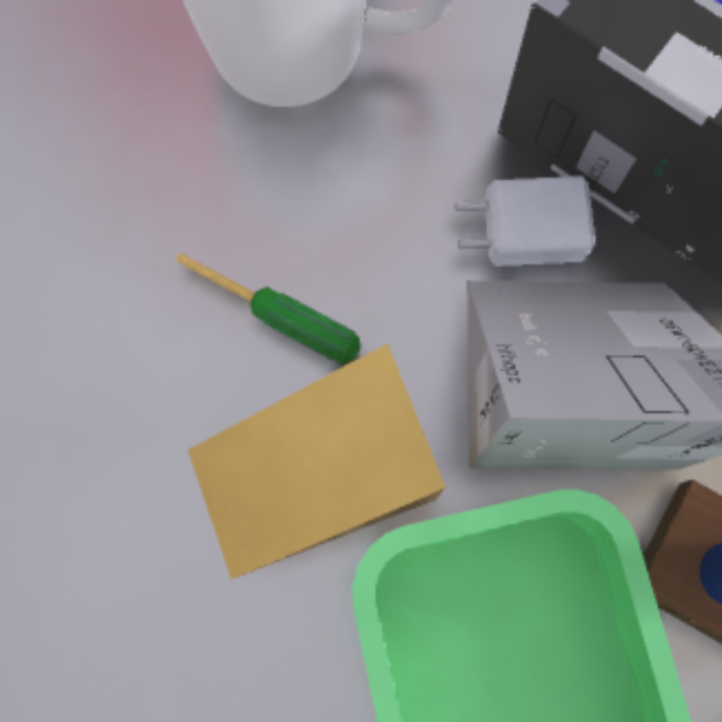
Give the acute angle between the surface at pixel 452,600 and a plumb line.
90 degrees
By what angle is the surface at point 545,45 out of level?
90 degrees
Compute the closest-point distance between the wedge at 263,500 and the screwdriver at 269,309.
1.0 centimetres
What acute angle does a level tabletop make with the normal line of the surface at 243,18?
2 degrees
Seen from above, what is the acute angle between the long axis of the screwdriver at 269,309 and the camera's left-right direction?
29 degrees
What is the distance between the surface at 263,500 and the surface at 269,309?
8.5 centimetres
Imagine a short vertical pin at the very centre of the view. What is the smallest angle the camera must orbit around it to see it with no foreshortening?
75 degrees
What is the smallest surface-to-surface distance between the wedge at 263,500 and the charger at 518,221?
6.6 centimetres
